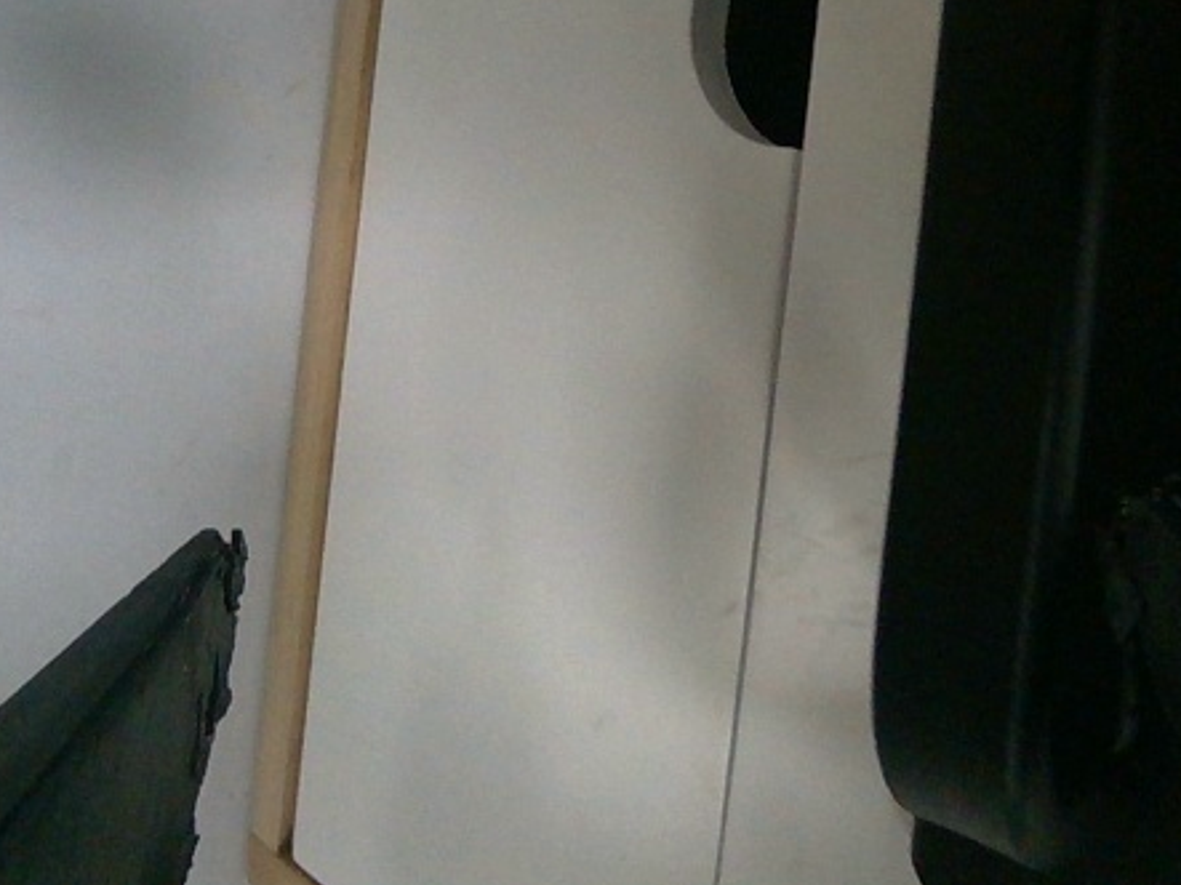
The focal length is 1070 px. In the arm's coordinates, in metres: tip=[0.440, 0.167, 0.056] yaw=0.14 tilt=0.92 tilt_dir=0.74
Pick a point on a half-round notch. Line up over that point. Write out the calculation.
Half-round notch: pixel (769, 6)
Going straight down, the gripper lands at: (29, 379)
Offset right in the image ≈ 0.058 m
Offset up in the image ≈ 0.061 m
Image right, in the arm's axes = (cos(yaw), sin(yaw)) = (cos(0.14), sin(0.14)) = (0.990, 0.140)
Image up, in the arm's axes = (-sin(yaw), cos(yaw)) = (-0.140, 0.990)
Move = offset right × image right + offset up × image up = 0.058 × (0.990, 0.140) + 0.061 × (-0.140, 0.990) = (0.049, 0.069) m
Goal = tip + move = (0.440, 0.167) + (0.049, 0.069) = (0.489, 0.236) m
Length of the move = √(0.049² + 0.069²) = 0.085 m
Lined up already (within 0.02 m)? 0.085 ≥ 0.02, so no
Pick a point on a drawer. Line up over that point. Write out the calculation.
Drawer: pixel (865, 310)
Going straight down, the gripper lands at: (29, 379)
Offset right in the image ≈ 0.047 m
Offset up in the image ≈ 0.019 m
Image right, in the arm's axes = (cos(yaw), sin(yaw)) = (cos(0.14), sin(0.14)) = (0.990, 0.140)
Image up, in the arm's axes = (-sin(yaw), cos(yaw)) = (-0.140, 0.990)
Move = offset right × image right + offset up × image up = 0.047 × (0.990, 0.140) + 0.019 × (-0.140, 0.990) = (0.044, 0.025) m
Goal = tip + move = (0.440, 0.167) + (0.044, 0.025) = (0.484, 0.192) m
Length of the move = √(0.044² + 0.025²) = 0.051 m
Lined up already (within 0.02 m)? 0.051 ≥ 0.02, so no
